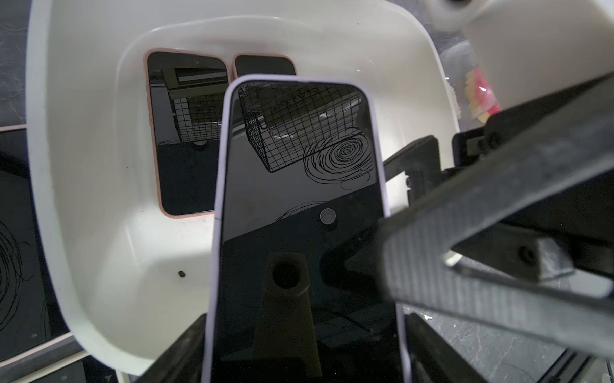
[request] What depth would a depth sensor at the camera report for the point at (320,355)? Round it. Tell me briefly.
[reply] It's 0.08m away.
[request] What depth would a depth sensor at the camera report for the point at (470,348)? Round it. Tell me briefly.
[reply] It's 0.33m away.
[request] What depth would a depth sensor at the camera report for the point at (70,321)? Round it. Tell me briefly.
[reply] It's 0.12m away.
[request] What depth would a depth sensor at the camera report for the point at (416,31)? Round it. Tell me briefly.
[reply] It's 0.27m away.
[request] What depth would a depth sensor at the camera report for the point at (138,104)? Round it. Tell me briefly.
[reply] It's 0.21m away.
